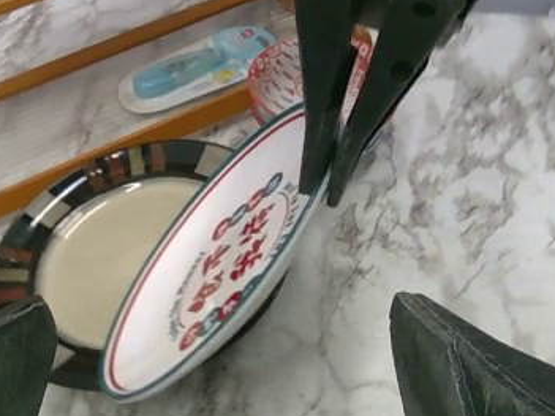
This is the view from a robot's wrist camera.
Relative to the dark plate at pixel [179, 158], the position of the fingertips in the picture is lower.
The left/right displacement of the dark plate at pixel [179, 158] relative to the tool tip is 1.9 in to the left.
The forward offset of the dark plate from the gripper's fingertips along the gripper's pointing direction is 11.3 in.
